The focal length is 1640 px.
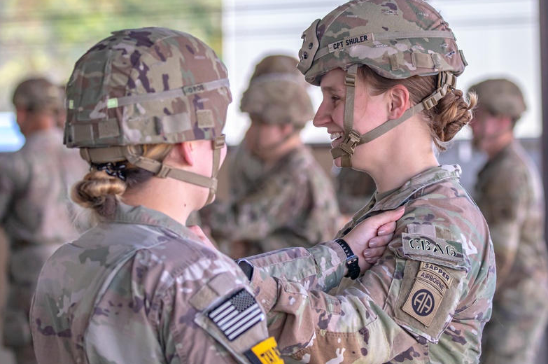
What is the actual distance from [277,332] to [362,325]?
0.18 meters

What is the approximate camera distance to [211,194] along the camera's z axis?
3.43 meters

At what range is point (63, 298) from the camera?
306cm

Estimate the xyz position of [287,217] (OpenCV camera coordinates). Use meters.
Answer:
(0.07, 0.19, 8.59)

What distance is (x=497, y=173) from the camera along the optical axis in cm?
972

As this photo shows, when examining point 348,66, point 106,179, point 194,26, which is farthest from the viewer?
point 194,26

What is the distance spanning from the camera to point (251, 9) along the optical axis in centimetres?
2182

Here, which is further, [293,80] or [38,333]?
[293,80]

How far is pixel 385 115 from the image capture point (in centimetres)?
388

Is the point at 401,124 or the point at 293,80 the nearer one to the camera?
the point at 401,124

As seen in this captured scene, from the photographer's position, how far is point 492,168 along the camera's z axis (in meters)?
9.87

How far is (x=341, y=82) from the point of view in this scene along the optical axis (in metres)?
3.85

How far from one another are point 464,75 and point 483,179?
13.3 meters

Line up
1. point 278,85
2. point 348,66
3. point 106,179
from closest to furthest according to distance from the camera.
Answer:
point 106,179 → point 348,66 → point 278,85

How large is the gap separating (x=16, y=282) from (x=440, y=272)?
22.9ft

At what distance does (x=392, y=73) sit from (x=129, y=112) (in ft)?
2.73

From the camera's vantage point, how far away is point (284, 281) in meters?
3.45

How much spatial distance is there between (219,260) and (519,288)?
693 centimetres

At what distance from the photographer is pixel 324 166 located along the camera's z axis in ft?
44.1

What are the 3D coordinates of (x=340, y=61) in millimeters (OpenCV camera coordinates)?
(152, -275, 3749)

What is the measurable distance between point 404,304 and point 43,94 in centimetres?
689

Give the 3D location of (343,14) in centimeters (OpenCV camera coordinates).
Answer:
(16, -39, 379)

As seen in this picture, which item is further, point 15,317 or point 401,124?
point 15,317
